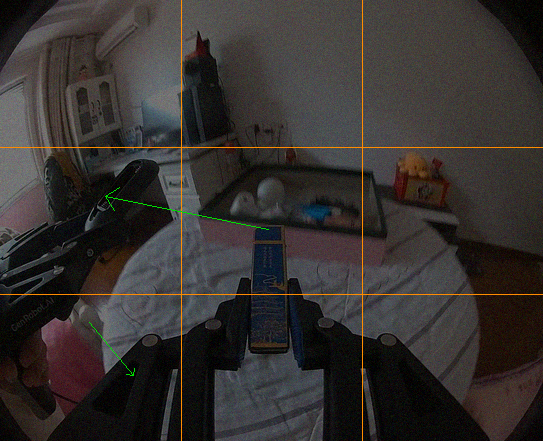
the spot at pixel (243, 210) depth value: 31.8 cm.
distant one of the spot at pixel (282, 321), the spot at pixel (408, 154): The spot at pixel (408, 154).
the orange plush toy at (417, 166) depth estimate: 88.3 cm.
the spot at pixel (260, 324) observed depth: 8.8 cm.
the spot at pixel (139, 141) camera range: 164.2 cm.
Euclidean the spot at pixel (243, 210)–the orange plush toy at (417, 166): 107.5 cm.
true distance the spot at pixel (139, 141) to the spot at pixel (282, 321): 220.9 cm.
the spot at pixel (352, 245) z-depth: 25.0 cm.
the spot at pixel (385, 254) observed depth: 27.1 cm.
